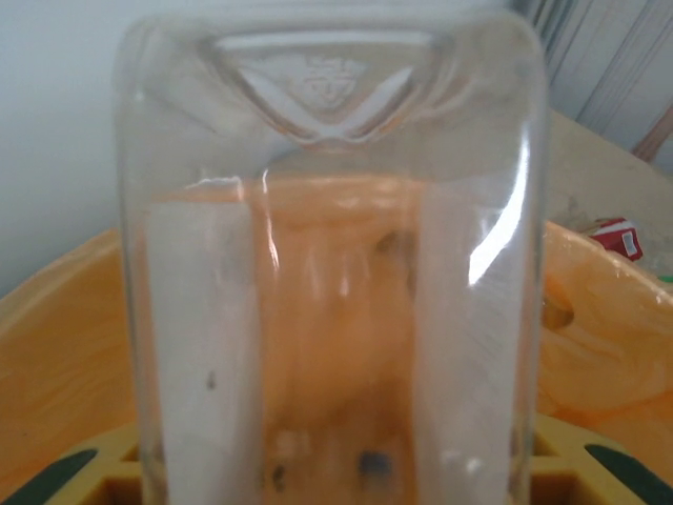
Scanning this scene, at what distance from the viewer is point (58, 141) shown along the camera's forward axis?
405 millimetres

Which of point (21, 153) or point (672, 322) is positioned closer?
point (672, 322)

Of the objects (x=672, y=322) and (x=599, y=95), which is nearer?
(x=672, y=322)

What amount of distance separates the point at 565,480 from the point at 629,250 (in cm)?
49.3

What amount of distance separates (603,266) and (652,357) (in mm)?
35

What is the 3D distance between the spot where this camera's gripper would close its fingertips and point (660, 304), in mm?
118

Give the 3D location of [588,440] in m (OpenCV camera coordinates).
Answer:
(0.040, 0.030, 0.064)

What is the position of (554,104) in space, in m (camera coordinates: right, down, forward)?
(0.410, -0.267, 0.748)

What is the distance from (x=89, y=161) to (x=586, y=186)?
64.0cm

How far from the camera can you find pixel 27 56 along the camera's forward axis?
346 mm

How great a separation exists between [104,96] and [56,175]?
0.101m

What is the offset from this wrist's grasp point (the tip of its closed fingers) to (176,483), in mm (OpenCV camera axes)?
(-23, -1, -36)

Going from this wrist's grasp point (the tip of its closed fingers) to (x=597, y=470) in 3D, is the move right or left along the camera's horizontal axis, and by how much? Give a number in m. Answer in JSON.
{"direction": "right", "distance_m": 0.036}

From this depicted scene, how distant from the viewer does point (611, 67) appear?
25.45 inches

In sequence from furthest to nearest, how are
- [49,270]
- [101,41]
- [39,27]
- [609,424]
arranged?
[101,41] → [39,27] → [609,424] → [49,270]

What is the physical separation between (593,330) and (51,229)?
52.5 cm

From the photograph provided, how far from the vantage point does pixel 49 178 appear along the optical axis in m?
0.425

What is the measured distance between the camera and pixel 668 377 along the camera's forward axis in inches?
5.47

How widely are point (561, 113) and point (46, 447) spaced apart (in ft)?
2.823

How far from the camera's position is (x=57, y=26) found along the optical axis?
344 millimetres

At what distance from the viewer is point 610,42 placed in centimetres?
63.0

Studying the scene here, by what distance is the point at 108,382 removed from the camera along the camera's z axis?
6.70 inches

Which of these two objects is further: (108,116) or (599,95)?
(599,95)

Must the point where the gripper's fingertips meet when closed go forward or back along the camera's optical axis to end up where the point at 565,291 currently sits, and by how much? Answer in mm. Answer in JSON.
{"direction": "forward", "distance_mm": 62}

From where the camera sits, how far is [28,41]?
13.35 inches

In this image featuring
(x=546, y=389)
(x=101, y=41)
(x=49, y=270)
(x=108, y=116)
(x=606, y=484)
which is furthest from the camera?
(x=108, y=116)

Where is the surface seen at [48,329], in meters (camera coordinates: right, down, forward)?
(-0.094, 0.027, 0.134)
